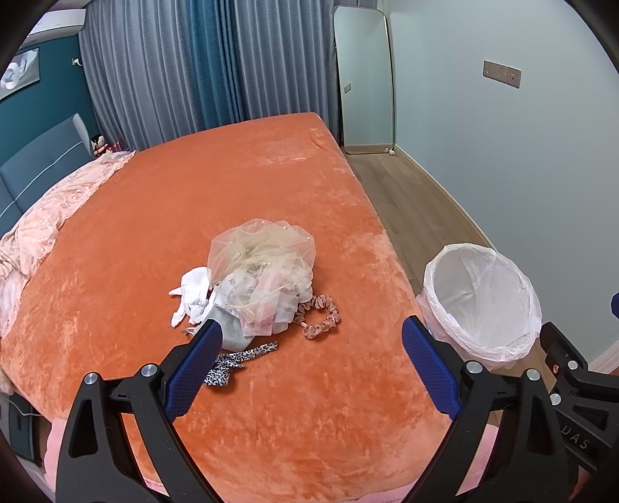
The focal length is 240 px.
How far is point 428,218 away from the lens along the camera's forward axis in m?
1.290

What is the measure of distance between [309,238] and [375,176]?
1494 millimetres

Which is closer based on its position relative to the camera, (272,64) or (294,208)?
(294,208)

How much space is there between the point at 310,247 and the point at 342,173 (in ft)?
1.348

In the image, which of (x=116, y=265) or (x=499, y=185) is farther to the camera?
(x=499, y=185)

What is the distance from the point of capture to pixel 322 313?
369mm

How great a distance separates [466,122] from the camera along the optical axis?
0.981m

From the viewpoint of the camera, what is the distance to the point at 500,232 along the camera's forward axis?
0.928m

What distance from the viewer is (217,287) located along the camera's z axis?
0.374 metres

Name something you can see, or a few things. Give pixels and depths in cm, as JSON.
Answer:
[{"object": "pink spotted scrunchie", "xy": [320, 315], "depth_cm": 36.5}, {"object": "leopard-print fabric strip", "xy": [231, 361], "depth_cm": 30.0}, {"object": "orange plush bed cover", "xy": [252, 185], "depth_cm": 68.7}]

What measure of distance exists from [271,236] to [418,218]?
45.35 inches

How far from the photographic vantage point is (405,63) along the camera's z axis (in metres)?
1.341

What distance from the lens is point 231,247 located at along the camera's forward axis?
382 millimetres

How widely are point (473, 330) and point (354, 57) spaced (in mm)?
2124

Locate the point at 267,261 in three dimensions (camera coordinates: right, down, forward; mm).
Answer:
(-67, 16, 368)

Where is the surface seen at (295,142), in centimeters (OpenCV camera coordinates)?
(-6.3, -46.2, 93.9)

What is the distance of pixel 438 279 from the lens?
424 mm

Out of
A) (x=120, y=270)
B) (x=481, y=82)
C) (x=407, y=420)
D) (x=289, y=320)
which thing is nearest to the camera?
(x=407, y=420)
